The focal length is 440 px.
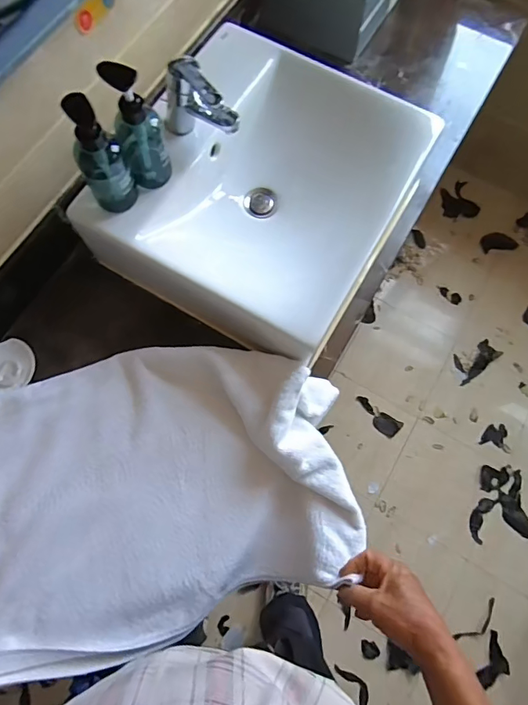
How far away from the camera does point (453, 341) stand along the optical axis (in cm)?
148.9

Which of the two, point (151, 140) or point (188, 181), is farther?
point (188, 181)

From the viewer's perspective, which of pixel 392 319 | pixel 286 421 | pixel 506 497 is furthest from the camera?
pixel 392 319

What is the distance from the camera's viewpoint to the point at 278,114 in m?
0.821

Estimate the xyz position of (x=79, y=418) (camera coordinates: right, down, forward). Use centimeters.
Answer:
(-29.6, 10.7, 70.8)

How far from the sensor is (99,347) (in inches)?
31.01

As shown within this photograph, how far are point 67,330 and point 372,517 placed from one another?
1.017 metres

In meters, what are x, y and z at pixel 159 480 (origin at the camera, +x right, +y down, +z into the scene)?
(-0.162, 0.199, 0.684)

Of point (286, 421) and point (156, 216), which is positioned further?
point (156, 216)

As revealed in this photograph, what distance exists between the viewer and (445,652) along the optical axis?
0.453m

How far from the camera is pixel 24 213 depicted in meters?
0.720

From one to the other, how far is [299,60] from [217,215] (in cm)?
31.7

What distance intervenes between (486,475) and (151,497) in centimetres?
109.9

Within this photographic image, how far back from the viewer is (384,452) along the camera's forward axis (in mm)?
1387

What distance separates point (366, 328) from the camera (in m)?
1.509

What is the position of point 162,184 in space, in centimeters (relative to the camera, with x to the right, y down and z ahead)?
(-16.6, -27.6, 72.3)

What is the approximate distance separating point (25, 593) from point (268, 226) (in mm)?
704

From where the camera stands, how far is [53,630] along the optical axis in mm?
623

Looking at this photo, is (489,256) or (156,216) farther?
(489,256)

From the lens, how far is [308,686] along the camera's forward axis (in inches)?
15.88

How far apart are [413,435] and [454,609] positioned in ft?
1.613

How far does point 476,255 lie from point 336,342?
111.7 cm

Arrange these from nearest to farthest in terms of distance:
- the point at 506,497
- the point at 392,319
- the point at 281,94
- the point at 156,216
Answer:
the point at 156,216
the point at 281,94
the point at 506,497
the point at 392,319
